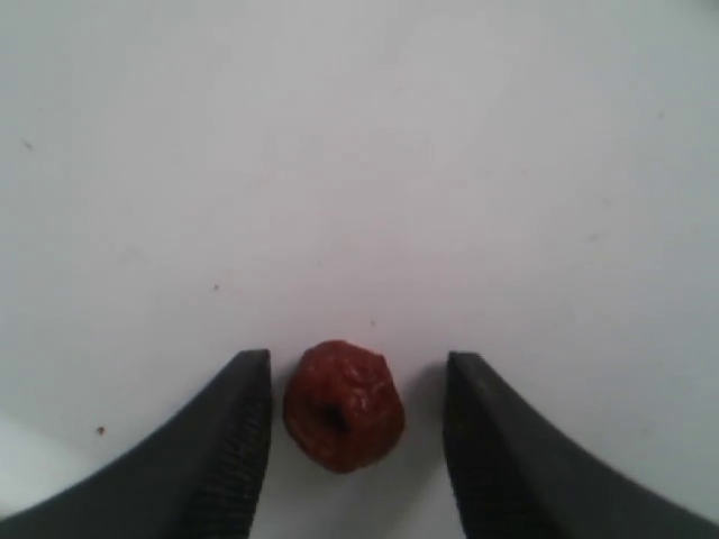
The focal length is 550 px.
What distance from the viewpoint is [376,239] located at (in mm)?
125

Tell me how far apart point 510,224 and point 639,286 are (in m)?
0.033

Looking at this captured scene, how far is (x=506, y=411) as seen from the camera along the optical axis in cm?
9.1

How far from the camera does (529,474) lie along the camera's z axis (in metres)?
0.073

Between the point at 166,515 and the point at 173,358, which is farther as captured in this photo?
the point at 173,358

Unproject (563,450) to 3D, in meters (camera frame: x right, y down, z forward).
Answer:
(0.029, 0.030, 0.080)

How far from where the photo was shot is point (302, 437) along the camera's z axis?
11.5 cm

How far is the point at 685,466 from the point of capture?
5.30 inches

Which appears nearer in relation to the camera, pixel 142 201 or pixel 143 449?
pixel 143 449

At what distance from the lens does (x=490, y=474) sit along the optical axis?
3.45 inches

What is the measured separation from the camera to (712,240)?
0.124 m

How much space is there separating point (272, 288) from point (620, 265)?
7.9 centimetres

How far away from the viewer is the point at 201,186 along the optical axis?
0.404 feet

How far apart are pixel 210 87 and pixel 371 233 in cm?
4.7

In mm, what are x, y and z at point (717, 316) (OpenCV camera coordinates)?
(82, 16, 128)

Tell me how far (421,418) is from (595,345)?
0.144 ft

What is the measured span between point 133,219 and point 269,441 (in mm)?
57

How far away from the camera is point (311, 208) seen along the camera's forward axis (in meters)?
0.124

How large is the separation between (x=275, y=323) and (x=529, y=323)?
5.9 centimetres

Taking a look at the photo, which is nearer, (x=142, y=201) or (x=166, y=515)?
(x=166, y=515)

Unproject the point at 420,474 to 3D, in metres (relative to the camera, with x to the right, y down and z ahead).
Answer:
(0.015, 0.056, 0.135)
